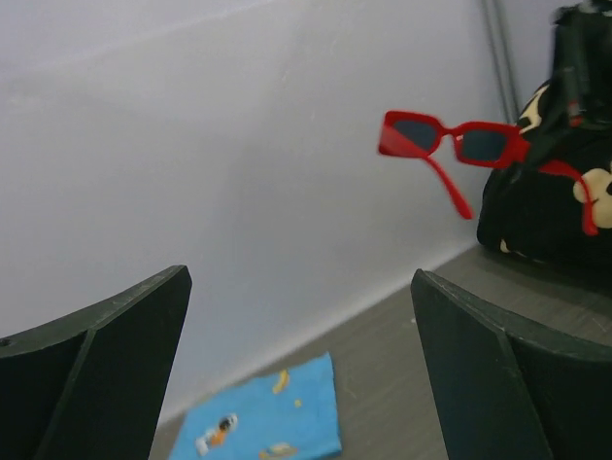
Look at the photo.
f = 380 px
Q: Depth reading at pixel (507,400)? Measure in centimeters. Just the number.
A: 8.0
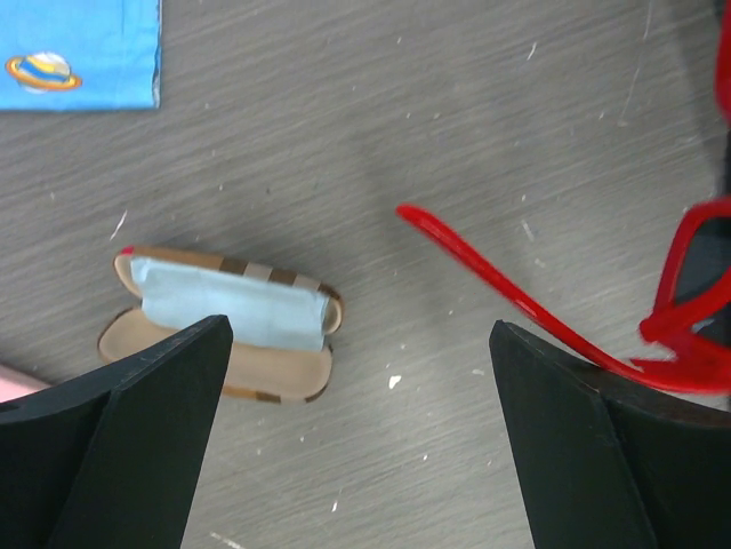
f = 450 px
Q: Depth reading at pixel (434,514)? Measure in centimeters. Just the number.
A: 34.2
